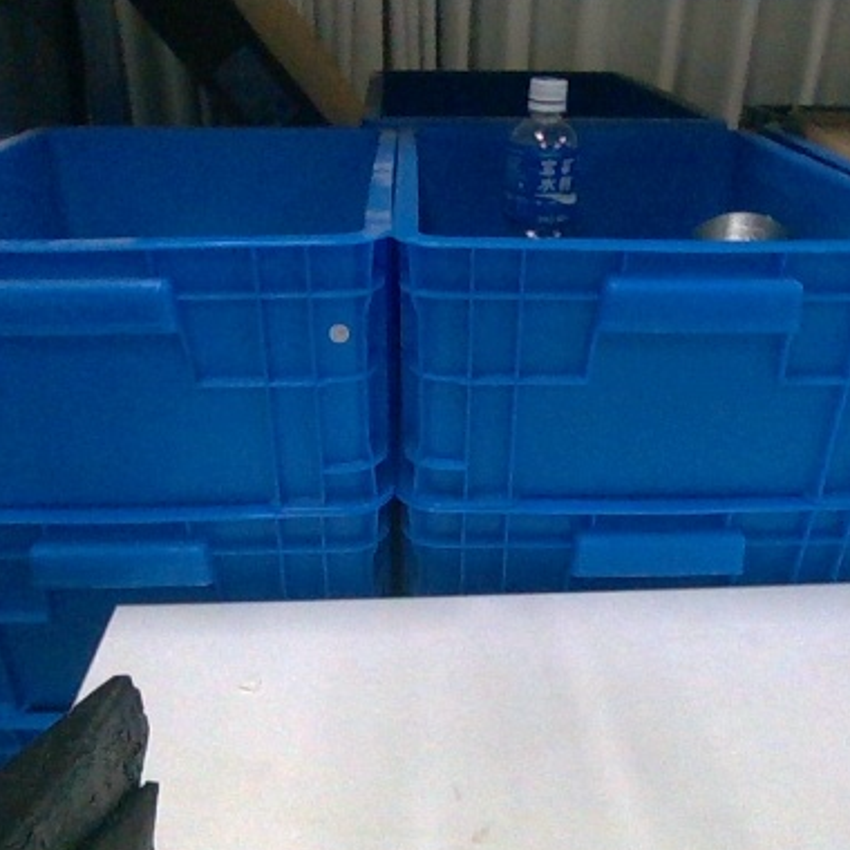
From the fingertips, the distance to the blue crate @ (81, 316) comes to 16in.
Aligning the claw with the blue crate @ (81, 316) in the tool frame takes 7in to the left and 3in down.
